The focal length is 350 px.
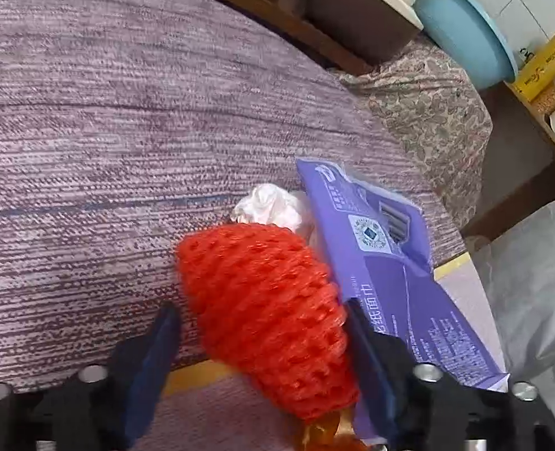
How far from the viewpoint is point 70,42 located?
204 millimetres

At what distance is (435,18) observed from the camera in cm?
64.1

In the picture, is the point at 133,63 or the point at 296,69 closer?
the point at 133,63

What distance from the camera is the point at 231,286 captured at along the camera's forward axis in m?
0.11

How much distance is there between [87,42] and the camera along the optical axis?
0.21 meters

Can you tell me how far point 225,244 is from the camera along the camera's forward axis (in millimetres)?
118

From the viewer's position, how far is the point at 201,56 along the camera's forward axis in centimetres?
28.4

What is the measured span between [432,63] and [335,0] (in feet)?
0.82

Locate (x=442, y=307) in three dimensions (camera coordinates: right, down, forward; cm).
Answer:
(9.1, 4.5, 17.3)

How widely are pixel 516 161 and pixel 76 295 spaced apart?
1.23 meters

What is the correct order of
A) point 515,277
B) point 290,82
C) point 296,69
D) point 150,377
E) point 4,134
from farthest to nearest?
point 515,277
point 296,69
point 290,82
point 4,134
point 150,377

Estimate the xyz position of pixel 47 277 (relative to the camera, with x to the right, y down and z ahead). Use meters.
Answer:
(-0.098, 0.023, 0.124)

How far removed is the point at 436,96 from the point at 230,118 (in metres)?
0.57

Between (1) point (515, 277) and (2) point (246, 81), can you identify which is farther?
(1) point (515, 277)

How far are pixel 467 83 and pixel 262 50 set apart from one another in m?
0.53

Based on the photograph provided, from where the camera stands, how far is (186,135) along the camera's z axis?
217 mm

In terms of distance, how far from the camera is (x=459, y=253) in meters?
0.36
